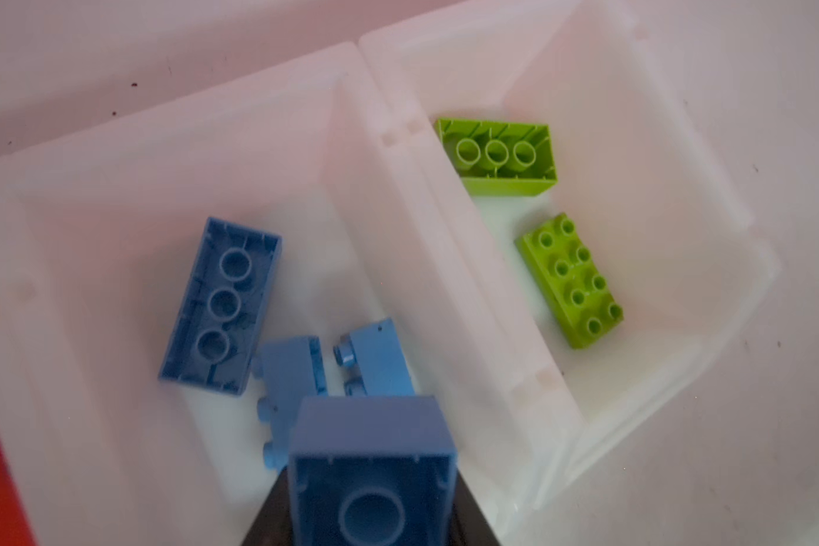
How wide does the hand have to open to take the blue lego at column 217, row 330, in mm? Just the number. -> 32
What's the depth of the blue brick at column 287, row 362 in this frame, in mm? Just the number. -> 152
